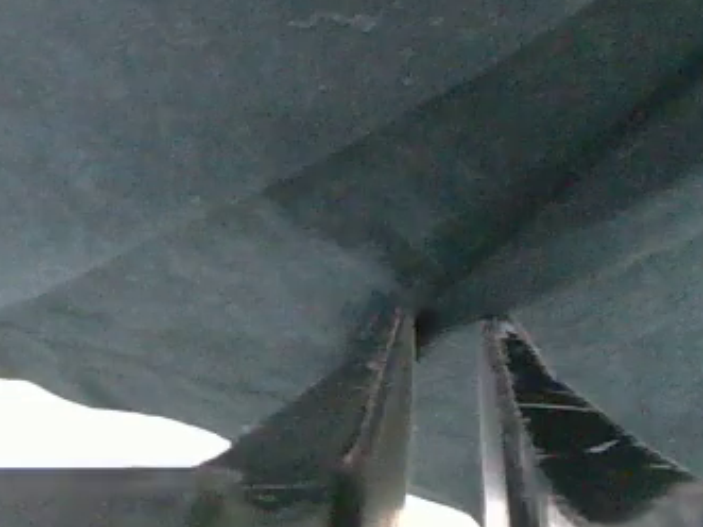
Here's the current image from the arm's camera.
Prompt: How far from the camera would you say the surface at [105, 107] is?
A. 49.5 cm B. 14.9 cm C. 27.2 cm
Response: B

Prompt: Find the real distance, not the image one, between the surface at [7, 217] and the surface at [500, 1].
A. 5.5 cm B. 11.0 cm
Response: B

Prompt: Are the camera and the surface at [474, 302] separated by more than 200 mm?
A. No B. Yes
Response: A

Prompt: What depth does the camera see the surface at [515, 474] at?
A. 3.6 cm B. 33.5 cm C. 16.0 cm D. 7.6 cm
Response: D

